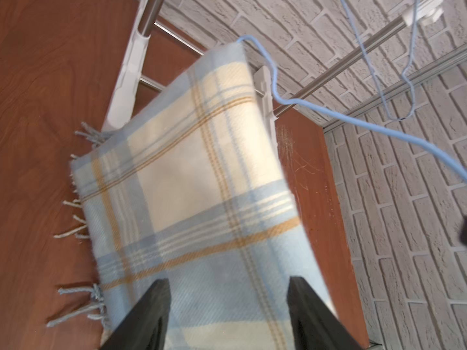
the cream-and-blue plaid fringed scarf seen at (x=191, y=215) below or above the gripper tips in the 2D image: above
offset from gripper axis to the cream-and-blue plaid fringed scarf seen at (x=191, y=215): 0.036 meters to the left and 0.045 meters down
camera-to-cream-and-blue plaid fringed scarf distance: 0.203 meters
